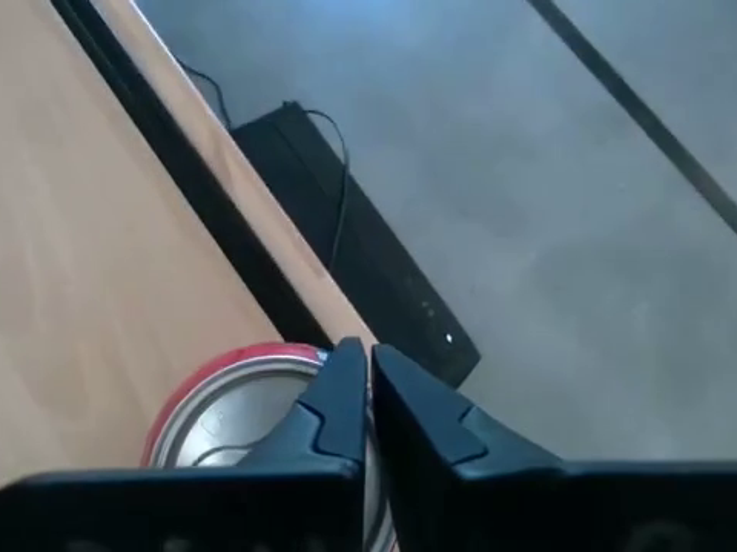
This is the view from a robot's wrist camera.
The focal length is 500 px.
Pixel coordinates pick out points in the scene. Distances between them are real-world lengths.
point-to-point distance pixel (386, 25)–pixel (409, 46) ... 0.09m.
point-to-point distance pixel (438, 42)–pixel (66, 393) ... 1.48m.
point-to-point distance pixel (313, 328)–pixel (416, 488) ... 0.19m.
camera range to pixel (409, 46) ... 1.43m.
